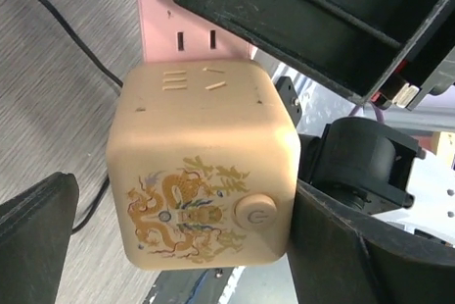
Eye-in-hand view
| sideways alignment to the beige plastic cube socket at (204,146) | Right: 9 mm. |
